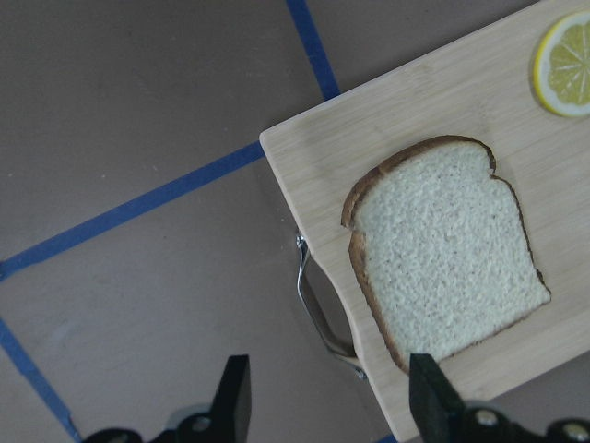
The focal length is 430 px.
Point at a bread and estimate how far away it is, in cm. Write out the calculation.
Location: (441, 257)
Endpoints: (359, 283), (519, 211)
Apparent size = sqrt((519 - 359)^2 + (283 - 211)^2) = 175 px
Actual size ≈ 10.5 cm
Depth = focal length * actual size / apparent size = 430 * 10.5 / 175 = 25.8 cm
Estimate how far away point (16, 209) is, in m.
0.238
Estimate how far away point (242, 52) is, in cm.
23.3
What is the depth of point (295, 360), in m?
0.291
